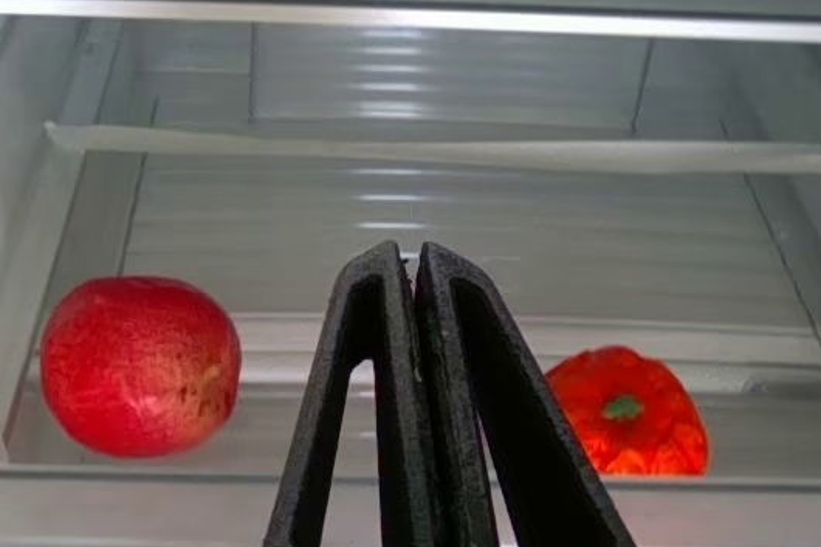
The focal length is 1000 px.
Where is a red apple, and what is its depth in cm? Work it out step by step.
Position in the image: (140, 346)
Edges: (42, 367), (239, 367)
Size in pixels = 239 - 42 = 197 px
True size: about 8.5 cm
Depth = focal length * true size / size in pixels = 1000 * 8.5 / 197 = 43.1 cm
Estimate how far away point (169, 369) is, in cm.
43.3
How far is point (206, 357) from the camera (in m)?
0.444
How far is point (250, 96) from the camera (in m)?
0.565
